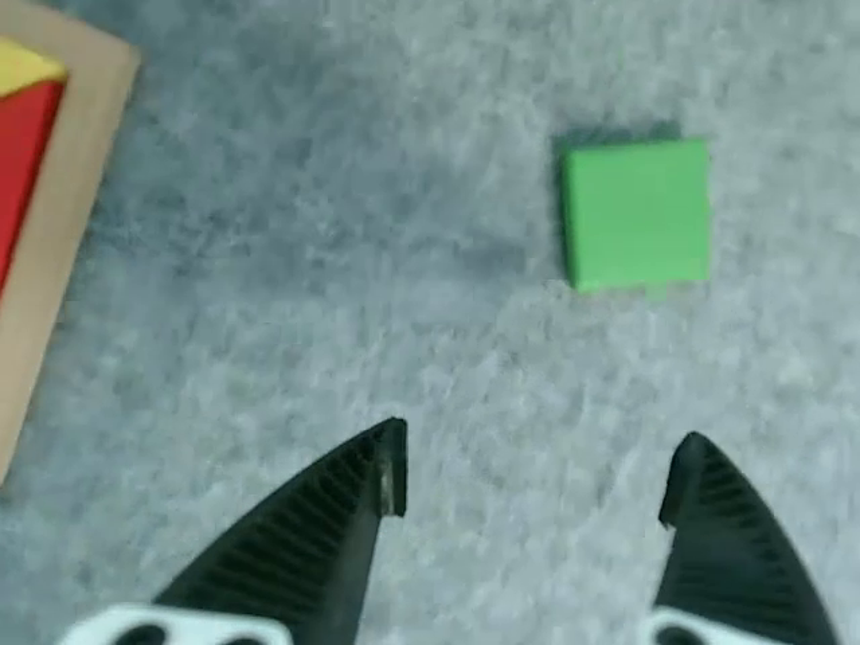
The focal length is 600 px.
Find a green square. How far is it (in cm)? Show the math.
Location: (637, 225)
Edges: (564, 219), (708, 210)
Apparent span = √((708 − 564)² + (219 − 210)²) = 144 px
Actual span ≈ 3.7 cm
Depth = focal length × actual span ÷ apparent span = 600 × 3.7 ÷ 144 = 15.4 cm
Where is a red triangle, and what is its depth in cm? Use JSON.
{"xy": [28, 110], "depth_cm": 14.1}
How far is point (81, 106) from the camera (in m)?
0.143
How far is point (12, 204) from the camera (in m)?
0.145
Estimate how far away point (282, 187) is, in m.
0.157
